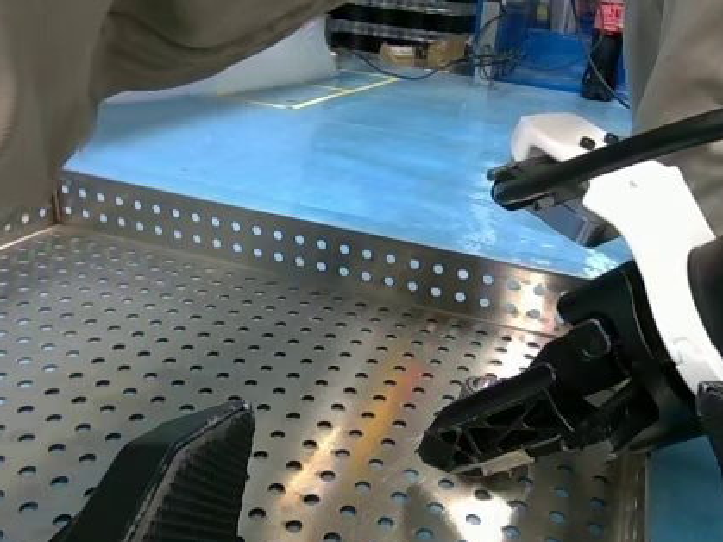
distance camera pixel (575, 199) About 20.6cm.
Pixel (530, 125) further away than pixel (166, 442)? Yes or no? Yes.
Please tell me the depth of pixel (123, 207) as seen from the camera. About 46.0cm.
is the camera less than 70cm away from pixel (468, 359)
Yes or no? Yes.
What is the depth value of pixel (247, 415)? About 10.3cm.
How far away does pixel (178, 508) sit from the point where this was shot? About 7.6cm.
